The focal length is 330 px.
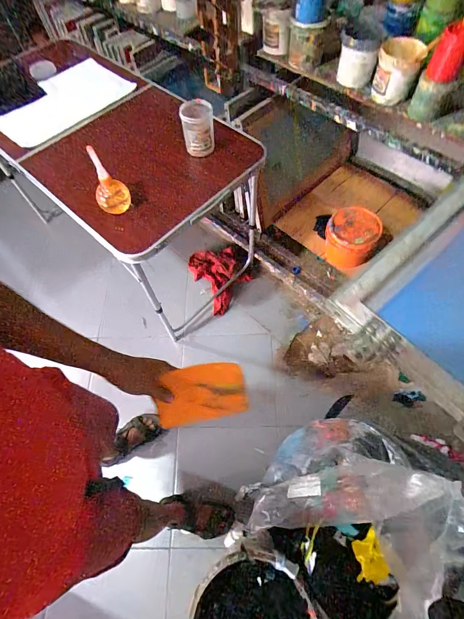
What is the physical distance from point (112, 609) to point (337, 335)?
4.275 feet

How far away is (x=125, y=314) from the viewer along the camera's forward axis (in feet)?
5.54

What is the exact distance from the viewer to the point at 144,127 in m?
1.08

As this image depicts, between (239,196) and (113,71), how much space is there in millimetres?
660

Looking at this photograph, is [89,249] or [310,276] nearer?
[310,276]

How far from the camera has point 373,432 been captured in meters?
1.05

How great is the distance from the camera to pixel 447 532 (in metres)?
0.73

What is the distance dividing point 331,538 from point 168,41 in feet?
5.97

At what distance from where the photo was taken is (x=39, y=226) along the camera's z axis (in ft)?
5.58

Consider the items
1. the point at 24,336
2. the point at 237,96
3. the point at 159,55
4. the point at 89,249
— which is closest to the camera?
the point at 24,336

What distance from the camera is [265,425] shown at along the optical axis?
4.297ft

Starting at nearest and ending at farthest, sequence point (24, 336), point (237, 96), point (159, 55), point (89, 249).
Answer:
point (24, 336) → point (237, 96) → point (159, 55) → point (89, 249)

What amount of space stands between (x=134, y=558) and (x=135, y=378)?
1.01 m

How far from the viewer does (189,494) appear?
4.016 ft

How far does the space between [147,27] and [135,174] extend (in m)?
0.64

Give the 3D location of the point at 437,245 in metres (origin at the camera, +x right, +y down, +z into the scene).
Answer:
(0.360, -0.112, 0.571)

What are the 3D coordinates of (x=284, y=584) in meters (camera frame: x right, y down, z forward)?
(0.136, 0.717, 0.849)

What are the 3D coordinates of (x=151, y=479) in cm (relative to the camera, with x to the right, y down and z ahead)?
(-30.4, 64.2, 123.4)

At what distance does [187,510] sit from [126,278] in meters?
1.11

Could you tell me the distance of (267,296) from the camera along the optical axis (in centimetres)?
153.8

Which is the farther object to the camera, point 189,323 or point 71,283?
point 71,283

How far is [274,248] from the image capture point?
5.009 feet

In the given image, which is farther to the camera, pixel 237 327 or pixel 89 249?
pixel 89 249
